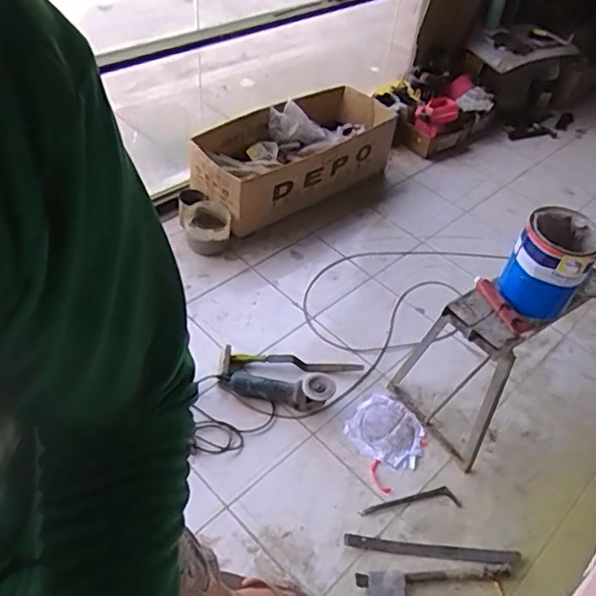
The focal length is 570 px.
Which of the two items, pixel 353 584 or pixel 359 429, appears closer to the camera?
pixel 353 584

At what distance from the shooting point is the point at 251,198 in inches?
87.64

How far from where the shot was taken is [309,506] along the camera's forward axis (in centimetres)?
148.6

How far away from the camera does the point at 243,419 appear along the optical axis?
1646mm

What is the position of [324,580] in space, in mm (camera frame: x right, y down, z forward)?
(63, 662, 1342)

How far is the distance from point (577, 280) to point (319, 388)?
72.8 centimetres

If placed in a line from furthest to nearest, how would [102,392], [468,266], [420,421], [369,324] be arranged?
[468,266], [369,324], [420,421], [102,392]

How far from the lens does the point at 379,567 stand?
1.37m

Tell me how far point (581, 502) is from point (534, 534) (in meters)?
0.18

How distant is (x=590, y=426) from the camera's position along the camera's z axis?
1.76m

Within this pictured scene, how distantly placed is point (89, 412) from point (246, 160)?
2182mm

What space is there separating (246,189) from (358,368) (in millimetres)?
865

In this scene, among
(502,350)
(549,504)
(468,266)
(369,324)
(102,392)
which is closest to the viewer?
(102,392)

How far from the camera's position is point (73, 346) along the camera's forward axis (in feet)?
0.88

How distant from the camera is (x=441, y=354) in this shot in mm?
1918

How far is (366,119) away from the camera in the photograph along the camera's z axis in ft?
9.12

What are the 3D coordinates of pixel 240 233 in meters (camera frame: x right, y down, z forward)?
(-0.227, -0.253, 2.241)

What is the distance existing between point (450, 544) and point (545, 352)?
2.651 feet

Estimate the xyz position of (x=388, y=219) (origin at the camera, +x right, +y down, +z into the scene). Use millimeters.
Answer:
(387, -338, 2439)

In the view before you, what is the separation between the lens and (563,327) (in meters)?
2.03

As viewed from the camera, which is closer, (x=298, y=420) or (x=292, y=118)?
(x=298, y=420)

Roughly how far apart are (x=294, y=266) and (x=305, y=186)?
33.0 centimetres

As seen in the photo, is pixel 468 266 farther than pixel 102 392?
Yes
